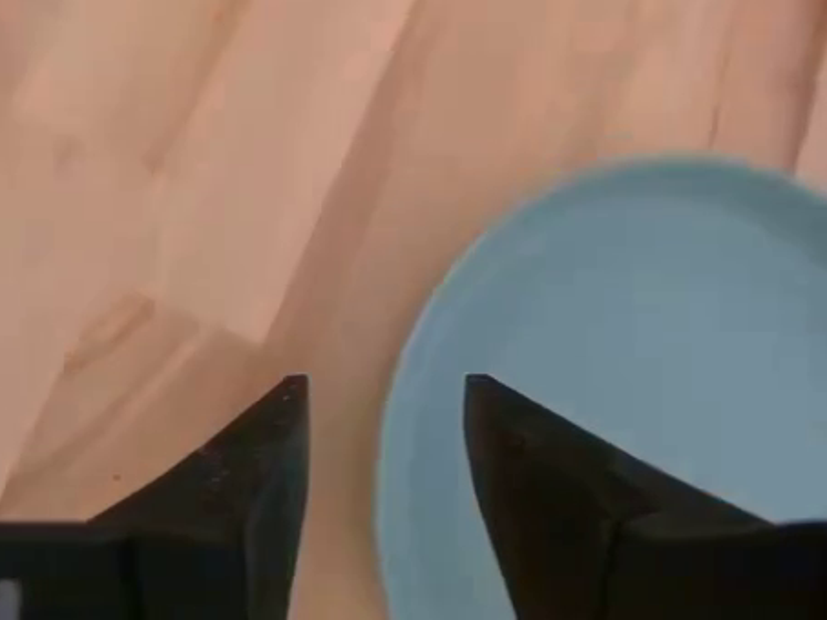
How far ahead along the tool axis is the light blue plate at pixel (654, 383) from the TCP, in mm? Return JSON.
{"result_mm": 47}
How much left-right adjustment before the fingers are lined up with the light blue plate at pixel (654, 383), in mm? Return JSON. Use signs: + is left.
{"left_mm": -75}
